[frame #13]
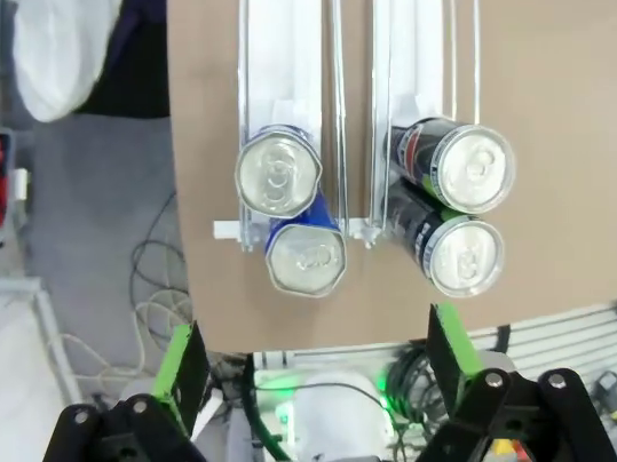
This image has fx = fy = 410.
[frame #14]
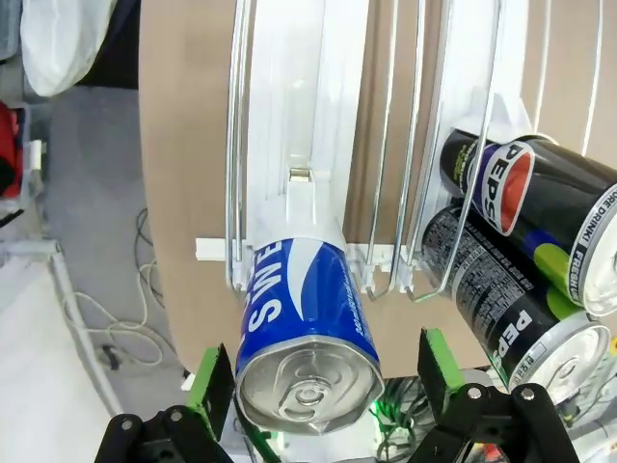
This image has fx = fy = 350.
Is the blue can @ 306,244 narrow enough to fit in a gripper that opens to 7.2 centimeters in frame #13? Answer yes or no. Yes
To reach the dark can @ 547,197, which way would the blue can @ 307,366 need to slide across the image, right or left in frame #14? Right
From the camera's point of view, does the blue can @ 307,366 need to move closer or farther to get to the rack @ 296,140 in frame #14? Farther
